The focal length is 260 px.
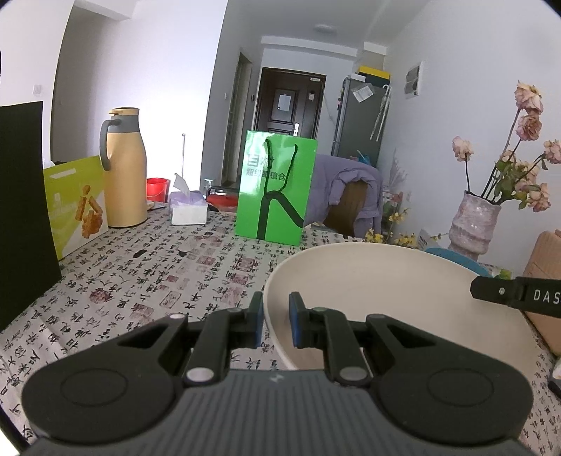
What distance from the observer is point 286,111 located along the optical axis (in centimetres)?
483.1

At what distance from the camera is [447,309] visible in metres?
0.200

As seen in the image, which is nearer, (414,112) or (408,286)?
(408,286)

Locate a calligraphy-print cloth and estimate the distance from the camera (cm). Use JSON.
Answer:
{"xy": [158, 281], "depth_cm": 47.7}

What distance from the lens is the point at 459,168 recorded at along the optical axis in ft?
4.174

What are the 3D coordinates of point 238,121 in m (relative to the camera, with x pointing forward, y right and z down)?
(4.203, -0.682, -1.923)

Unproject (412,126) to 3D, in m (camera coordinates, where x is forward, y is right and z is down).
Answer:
(2.073, 1.258, -1.005)

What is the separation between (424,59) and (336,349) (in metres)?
2.663

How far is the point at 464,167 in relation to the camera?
1.218 meters

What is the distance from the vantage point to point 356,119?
9.912 ft

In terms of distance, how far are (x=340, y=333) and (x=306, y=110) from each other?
17.468ft

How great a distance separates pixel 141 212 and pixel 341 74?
5.017 m

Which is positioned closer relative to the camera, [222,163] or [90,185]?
[90,185]

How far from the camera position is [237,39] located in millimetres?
2863

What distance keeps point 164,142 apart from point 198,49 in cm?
123.1

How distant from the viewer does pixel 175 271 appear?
0.517 meters

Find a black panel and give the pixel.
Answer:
(25, 210)

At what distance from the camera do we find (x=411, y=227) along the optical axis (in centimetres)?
188.5

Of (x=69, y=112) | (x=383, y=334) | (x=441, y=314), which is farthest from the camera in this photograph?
(x=69, y=112)
